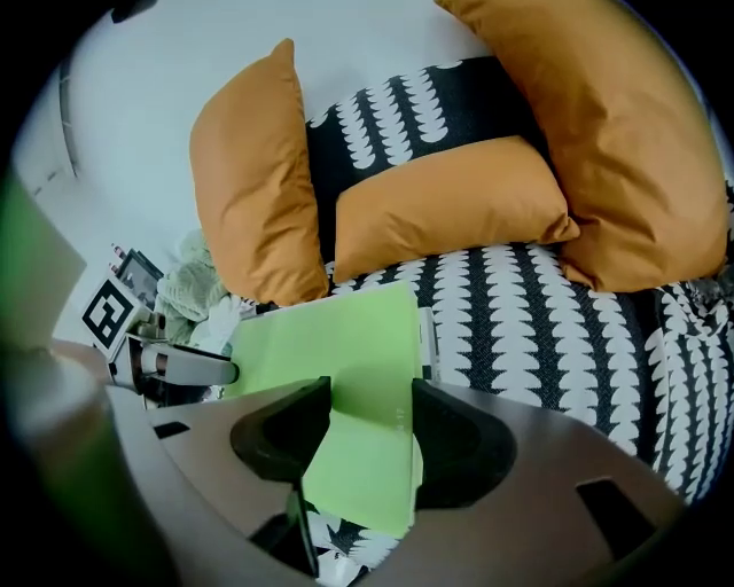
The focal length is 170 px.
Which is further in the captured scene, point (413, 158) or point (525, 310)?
point (413, 158)

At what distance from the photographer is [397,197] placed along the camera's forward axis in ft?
0.675

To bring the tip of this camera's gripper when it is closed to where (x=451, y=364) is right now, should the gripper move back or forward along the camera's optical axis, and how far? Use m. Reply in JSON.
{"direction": "forward", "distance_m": 0.051}

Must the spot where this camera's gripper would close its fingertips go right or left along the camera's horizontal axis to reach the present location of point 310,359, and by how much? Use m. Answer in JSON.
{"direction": "left", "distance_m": 0.037}

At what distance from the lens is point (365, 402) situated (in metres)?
0.095

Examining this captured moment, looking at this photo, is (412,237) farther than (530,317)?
Yes

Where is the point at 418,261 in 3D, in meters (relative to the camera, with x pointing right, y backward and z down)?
(0.076, -0.267, -0.054)

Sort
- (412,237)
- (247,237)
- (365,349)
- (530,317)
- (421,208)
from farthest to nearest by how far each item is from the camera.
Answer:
1. (247,237)
2. (412,237)
3. (421,208)
4. (530,317)
5. (365,349)

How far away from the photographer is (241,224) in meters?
0.233

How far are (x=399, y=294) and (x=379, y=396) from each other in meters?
0.066

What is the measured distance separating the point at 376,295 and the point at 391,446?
0.312 feet

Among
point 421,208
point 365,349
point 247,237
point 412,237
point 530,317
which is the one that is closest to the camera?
point 365,349

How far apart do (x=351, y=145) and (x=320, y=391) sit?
0.384 meters

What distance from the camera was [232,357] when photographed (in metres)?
0.157

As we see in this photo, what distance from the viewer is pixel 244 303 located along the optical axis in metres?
0.389

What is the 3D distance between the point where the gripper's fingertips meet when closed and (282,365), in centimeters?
6.8

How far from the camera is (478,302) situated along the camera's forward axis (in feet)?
0.597

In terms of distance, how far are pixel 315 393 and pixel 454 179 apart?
0.248m

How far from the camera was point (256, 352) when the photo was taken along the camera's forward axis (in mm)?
145

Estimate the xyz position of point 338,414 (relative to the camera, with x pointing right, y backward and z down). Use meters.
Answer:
(-0.020, -0.096, 0.075)

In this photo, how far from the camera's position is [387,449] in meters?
0.080

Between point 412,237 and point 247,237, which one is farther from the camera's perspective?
point 247,237

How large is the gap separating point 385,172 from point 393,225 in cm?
10.5

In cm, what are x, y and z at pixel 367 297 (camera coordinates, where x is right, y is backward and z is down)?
(-0.2, -11.9, 0.1)

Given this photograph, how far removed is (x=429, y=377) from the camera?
13.6cm

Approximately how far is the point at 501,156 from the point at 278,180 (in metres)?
0.315

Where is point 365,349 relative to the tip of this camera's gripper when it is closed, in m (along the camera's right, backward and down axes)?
(0.004, 0.000, -0.019)
